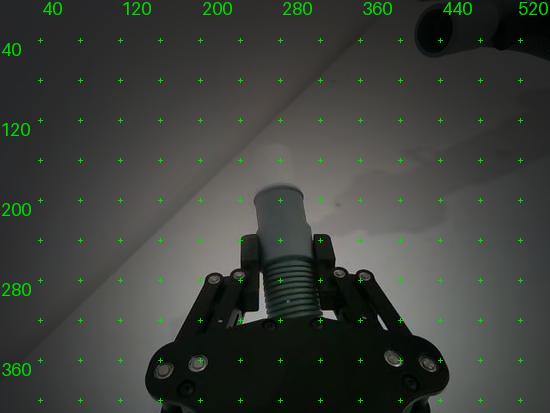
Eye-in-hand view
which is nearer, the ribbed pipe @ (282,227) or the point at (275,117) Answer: ribbed pipe @ (282,227)
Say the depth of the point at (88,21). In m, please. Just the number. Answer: 0.270
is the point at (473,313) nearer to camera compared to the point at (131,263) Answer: Yep
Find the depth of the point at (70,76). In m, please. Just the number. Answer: 0.271
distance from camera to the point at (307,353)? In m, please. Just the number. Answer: 0.098
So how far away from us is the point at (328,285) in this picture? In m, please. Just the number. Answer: 0.143
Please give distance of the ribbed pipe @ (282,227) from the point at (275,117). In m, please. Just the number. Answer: 0.385
